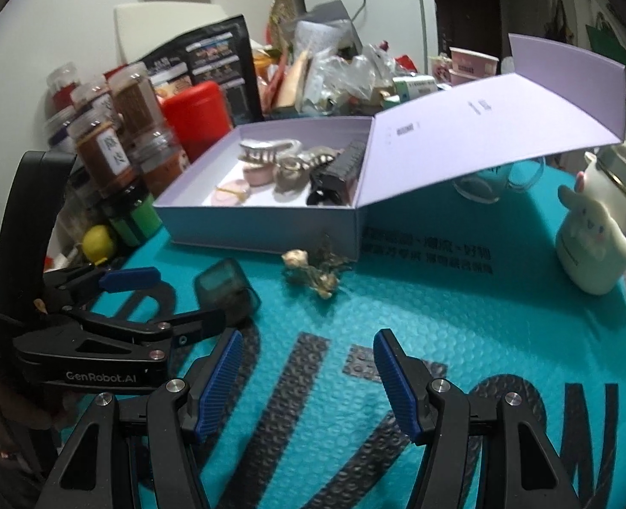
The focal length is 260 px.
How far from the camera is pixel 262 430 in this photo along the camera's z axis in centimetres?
14.2

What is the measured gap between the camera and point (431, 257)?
221mm

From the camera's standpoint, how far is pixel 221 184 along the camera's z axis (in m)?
0.36

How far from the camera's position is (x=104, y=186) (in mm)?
256

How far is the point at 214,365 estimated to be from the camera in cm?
8.5

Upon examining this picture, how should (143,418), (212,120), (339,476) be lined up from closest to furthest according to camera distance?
(143,418)
(339,476)
(212,120)

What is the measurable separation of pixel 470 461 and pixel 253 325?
19.0 cm

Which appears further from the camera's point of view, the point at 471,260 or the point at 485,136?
the point at 471,260

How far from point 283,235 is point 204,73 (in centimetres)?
38.2

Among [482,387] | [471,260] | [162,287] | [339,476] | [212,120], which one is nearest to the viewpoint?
[339,476]

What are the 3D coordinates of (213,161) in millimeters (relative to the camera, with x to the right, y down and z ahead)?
(-144, -136, 347)

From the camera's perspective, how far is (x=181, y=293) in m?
0.23

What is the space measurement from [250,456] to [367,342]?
114 millimetres

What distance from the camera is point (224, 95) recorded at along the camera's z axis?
0.40 metres

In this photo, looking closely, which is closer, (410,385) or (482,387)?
(410,385)

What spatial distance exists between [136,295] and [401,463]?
29.1 cm

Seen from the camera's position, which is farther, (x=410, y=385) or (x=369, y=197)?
(x=369, y=197)

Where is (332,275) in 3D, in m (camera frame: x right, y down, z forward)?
(0.014, 0.016, 0.193)

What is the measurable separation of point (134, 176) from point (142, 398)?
327 mm

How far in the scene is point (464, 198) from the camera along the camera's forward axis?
0.27 m

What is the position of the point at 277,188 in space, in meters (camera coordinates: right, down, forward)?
(-0.046, -0.086, 0.331)

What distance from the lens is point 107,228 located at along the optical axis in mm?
291

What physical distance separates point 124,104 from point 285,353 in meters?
0.37
